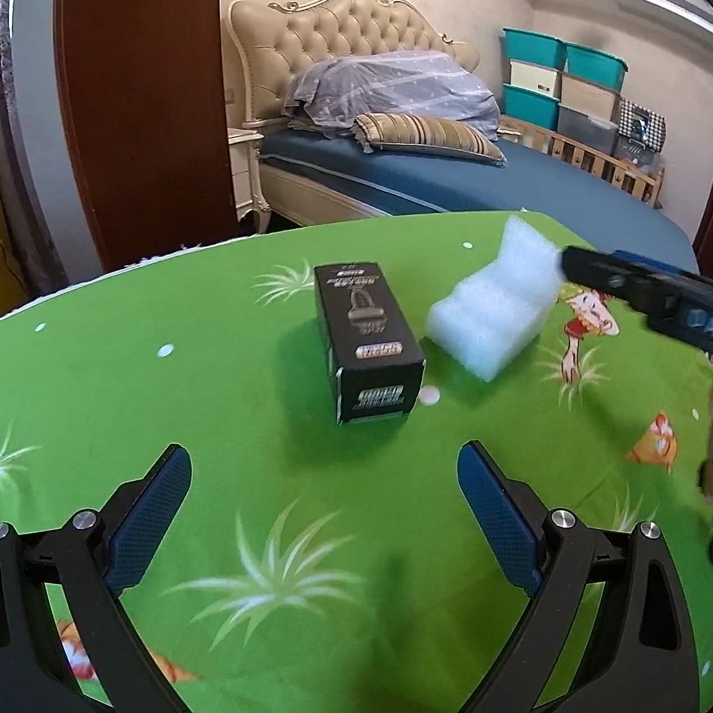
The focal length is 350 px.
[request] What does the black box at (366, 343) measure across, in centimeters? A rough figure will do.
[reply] 4 centimeters
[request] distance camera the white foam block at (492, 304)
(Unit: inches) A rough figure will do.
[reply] 7 inches
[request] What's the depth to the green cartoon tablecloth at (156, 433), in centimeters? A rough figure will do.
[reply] 16 centimeters
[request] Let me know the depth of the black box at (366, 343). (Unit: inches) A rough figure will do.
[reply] 6 inches
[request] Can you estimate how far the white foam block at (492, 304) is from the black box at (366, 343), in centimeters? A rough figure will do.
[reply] 9 centimeters
